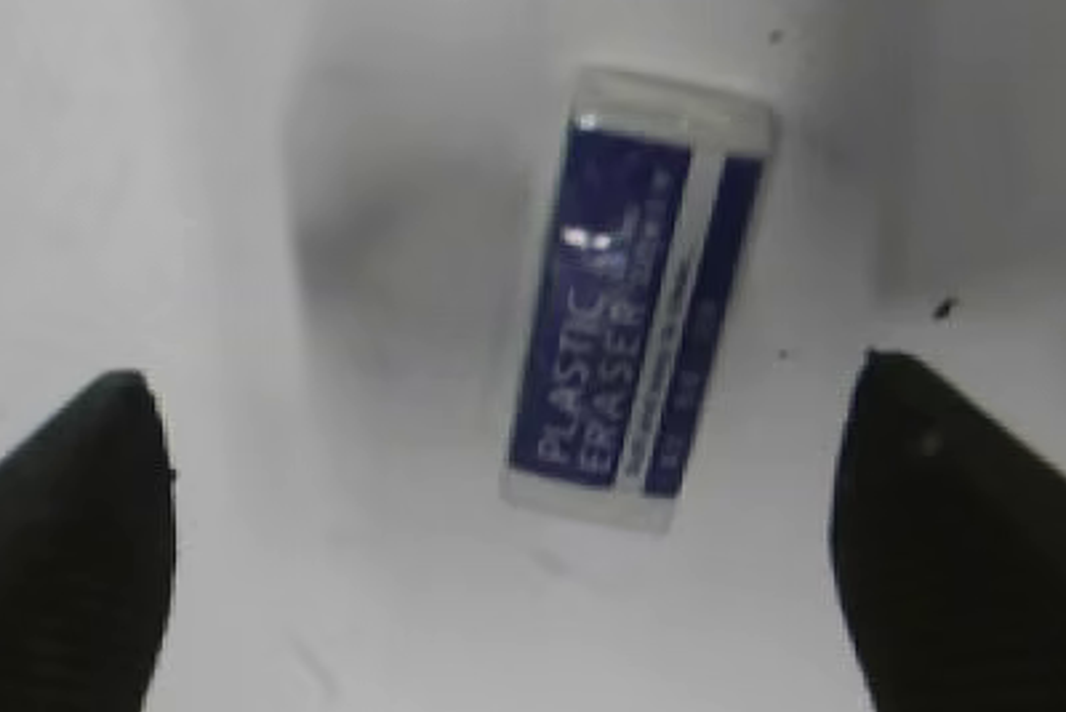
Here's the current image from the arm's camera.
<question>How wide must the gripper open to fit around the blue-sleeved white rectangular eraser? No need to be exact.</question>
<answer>Approximately 19mm.</answer>
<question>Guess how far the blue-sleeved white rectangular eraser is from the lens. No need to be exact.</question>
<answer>125mm from the camera.</answer>
